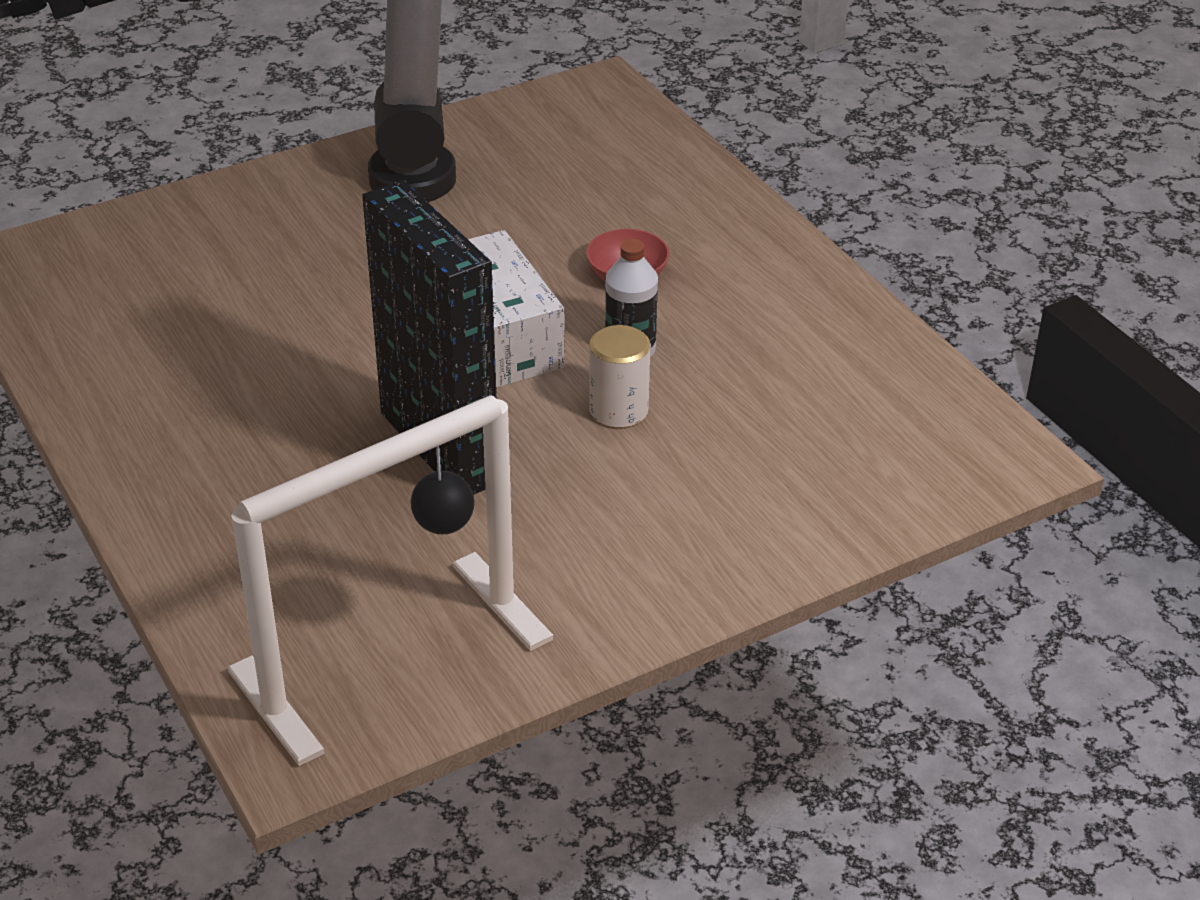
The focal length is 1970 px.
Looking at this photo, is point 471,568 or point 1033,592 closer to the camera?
point 471,568

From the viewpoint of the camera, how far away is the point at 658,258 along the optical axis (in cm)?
269.1

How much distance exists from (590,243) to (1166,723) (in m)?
1.376

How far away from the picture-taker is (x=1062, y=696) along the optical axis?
132.54 inches

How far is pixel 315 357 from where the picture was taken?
8.378 ft

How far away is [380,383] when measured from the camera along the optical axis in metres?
2.430

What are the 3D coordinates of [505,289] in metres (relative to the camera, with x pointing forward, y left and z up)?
(2.505, 0.120, 0.204)

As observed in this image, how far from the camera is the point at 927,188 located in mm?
4548

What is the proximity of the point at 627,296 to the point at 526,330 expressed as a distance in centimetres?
13.4

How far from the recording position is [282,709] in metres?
2.076

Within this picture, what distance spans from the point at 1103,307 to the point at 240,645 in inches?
100.98

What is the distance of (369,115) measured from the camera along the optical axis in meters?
4.773

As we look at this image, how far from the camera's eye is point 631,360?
7.811ft

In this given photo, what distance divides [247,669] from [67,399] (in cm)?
55.3

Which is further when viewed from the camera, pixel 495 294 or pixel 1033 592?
pixel 1033 592

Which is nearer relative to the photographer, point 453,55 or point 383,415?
point 383,415

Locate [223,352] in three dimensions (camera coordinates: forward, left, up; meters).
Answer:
(2.560, 0.488, 0.126)
